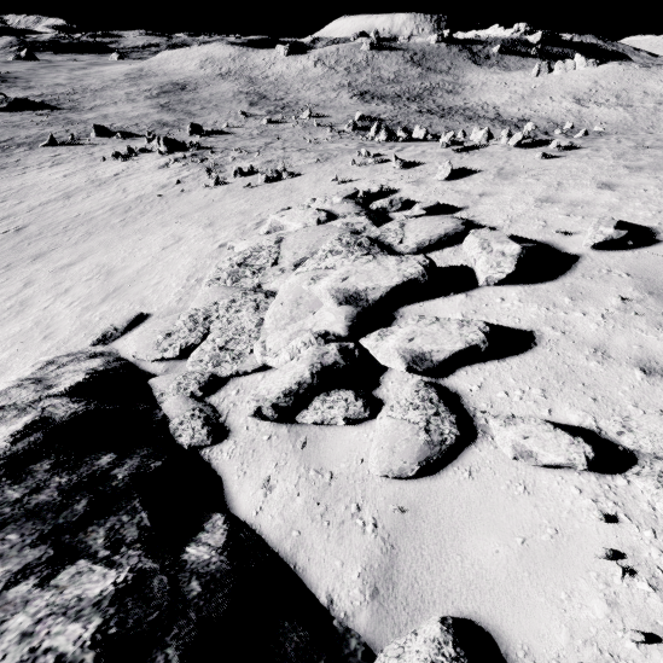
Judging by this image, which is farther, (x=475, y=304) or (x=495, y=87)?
(x=495, y=87)

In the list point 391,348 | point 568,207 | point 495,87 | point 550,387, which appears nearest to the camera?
point 550,387

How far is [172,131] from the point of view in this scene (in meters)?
45.1

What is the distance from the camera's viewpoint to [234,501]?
348 cm

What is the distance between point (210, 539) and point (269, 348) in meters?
2.37

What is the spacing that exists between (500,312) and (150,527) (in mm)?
4200

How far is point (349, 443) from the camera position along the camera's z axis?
366 centimetres

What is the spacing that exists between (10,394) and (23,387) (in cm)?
20

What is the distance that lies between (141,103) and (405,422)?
3126 inches

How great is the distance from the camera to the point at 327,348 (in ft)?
14.5

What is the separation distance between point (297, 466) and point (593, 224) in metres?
5.02

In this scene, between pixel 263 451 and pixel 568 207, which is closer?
pixel 263 451

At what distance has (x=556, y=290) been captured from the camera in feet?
15.6

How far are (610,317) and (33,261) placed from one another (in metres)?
14.8

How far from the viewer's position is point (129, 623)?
2.16 m

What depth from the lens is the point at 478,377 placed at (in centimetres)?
390

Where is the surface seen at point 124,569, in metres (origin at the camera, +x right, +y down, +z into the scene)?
(-1.40, 1.62, 2.53)

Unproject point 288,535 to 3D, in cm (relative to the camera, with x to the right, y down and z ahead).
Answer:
(-36, 166, 309)

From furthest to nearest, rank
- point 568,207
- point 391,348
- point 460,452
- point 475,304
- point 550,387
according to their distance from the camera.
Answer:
1. point 568,207
2. point 475,304
3. point 391,348
4. point 550,387
5. point 460,452

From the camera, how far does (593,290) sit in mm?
4600

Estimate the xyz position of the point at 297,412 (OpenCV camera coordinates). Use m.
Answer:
(-0.36, 0.85, 4.02)

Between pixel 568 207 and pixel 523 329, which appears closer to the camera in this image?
pixel 523 329

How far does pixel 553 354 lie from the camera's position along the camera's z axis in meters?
3.88
